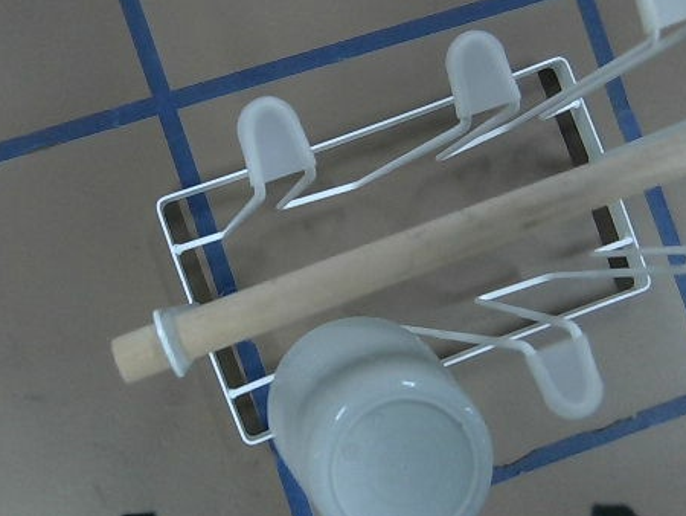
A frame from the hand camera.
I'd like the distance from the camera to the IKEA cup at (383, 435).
8.2 in

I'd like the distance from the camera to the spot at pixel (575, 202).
8.0 in

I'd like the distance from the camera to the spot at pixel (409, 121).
15.0 in

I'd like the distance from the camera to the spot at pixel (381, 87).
15.0 in

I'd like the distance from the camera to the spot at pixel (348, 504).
8.2 in

